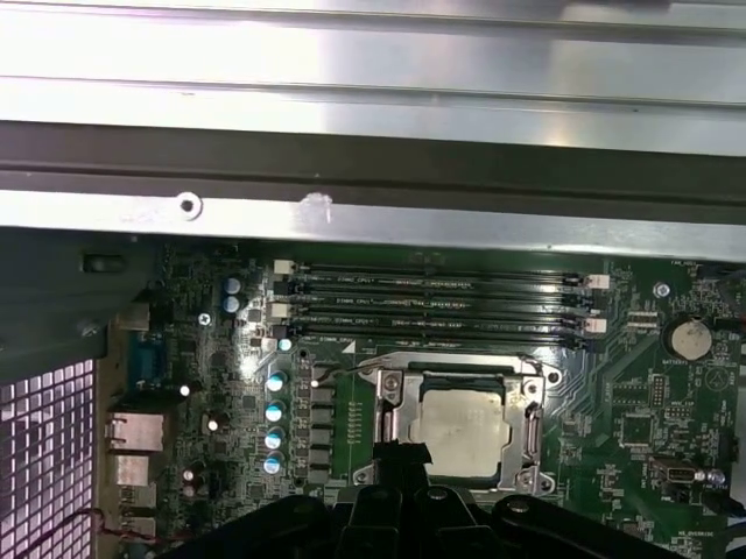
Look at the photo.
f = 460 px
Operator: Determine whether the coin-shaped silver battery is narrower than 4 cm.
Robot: yes
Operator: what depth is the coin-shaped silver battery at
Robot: The range from the camera to the coin-shaped silver battery is 23 cm.
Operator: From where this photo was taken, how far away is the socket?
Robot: In this image, the depth of the socket is roughly 23 cm.
